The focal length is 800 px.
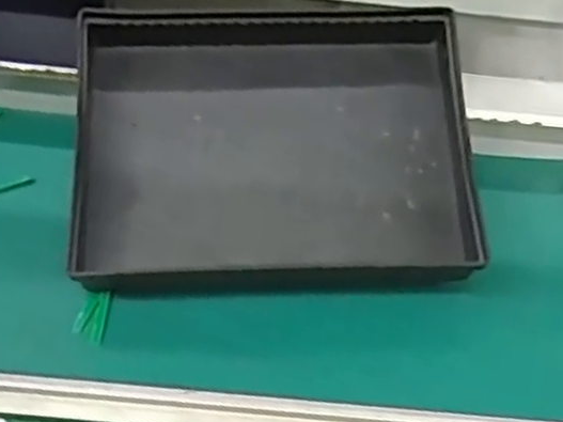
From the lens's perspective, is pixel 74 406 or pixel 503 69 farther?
pixel 503 69

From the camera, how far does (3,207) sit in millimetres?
493

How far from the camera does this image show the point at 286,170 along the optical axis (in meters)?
0.487

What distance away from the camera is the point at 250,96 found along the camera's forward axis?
49.9 centimetres

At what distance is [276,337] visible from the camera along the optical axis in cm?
46.2

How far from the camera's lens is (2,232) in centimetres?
48.5

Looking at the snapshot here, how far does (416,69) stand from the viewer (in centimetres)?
50.6

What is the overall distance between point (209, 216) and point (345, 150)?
0.304 feet

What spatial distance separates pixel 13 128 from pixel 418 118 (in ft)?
0.858

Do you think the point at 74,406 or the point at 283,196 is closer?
the point at 74,406

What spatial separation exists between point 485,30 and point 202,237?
0.456 meters

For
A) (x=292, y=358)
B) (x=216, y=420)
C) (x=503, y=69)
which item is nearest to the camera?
(x=216, y=420)

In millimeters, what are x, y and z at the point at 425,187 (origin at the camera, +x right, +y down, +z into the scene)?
(87, -14, 483)

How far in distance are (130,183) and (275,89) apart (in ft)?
0.352

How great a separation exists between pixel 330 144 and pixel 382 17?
0.086 m

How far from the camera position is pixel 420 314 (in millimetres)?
482

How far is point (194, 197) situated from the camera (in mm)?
475

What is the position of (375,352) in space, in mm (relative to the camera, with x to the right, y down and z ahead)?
(56, 83, 473)

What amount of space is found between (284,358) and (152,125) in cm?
16.0

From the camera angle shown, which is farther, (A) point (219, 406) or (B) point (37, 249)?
(B) point (37, 249)

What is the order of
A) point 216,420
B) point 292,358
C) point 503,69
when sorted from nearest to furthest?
point 216,420
point 292,358
point 503,69

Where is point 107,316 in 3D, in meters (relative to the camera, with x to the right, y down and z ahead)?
(-0.095, 0.058, 0.440)

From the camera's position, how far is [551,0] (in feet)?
2.069
